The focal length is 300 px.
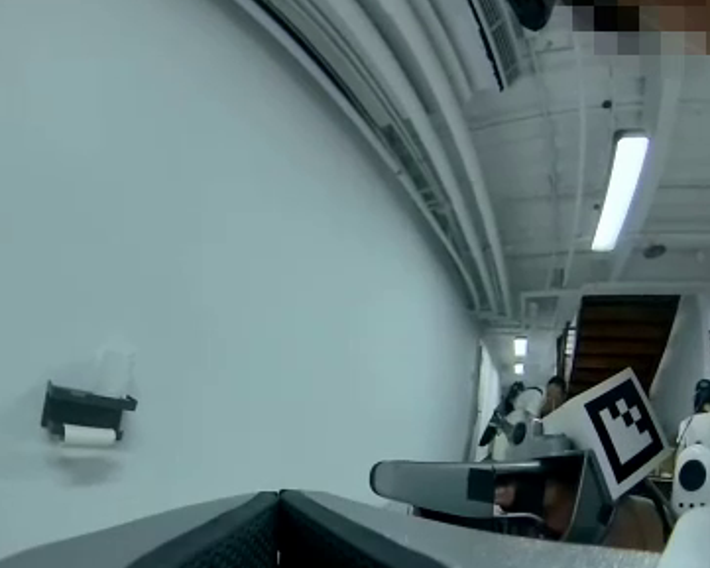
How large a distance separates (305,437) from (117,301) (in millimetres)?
833

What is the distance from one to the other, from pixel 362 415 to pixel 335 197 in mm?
1085

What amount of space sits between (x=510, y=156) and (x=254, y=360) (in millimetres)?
2335

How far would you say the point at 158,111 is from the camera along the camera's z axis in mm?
684

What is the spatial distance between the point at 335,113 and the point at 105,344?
1.58 m

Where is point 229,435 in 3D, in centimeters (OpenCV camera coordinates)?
(-35.6, 44.2, 73.5)

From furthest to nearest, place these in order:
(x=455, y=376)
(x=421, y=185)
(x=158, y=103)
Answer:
(x=455, y=376), (x=421, y=185), (x=158, y=103)

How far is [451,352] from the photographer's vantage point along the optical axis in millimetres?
3152

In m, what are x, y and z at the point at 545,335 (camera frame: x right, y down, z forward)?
(3.462, 0.798, 5.107)

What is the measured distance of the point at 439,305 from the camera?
9.227 ft

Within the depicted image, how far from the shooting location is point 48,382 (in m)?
0.36

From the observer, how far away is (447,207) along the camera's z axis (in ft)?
7.79

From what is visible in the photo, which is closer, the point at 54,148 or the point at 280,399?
the point at 54,148

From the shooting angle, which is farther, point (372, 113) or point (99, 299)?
point (372, 113)

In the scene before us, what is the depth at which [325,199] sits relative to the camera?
1.35 metres

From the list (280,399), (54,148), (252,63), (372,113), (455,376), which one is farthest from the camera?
(455,376)

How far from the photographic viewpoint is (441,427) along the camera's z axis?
2737 millimetres

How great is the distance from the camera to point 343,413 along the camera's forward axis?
1.27 metres

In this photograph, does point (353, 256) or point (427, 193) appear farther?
point (427, 193)

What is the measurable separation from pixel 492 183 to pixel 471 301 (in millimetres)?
2003

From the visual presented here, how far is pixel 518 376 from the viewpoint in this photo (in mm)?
7349

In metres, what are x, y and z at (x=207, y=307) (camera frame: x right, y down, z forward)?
(-0.405, 0.057, 0.751)

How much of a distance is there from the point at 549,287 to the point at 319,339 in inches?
141.51
